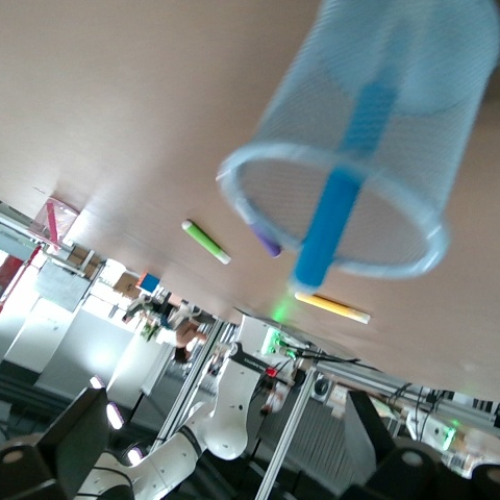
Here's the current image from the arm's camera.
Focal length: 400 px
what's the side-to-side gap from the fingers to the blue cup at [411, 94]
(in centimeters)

Estimate: 6.0 centimeters to the right.

